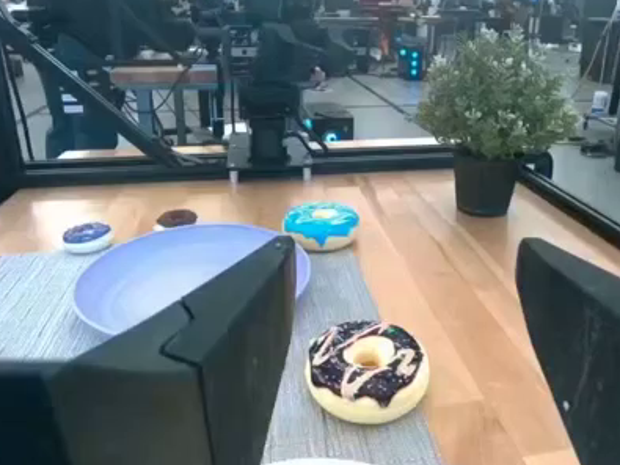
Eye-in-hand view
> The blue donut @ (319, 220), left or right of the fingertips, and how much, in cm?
Left: 5 centimeters
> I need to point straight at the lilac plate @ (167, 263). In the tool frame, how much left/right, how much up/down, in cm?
Left: 19 centimeters, down: 19 centimeters
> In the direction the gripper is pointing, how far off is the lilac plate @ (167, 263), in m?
0.35 meters
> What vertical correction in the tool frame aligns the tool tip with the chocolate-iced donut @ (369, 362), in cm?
Down: 17 centimeters
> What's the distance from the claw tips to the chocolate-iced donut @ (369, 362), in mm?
253 millimeters
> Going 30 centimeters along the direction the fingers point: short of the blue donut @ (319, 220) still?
Yep
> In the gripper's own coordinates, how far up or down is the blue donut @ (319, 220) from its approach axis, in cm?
Down: 17 centimeters
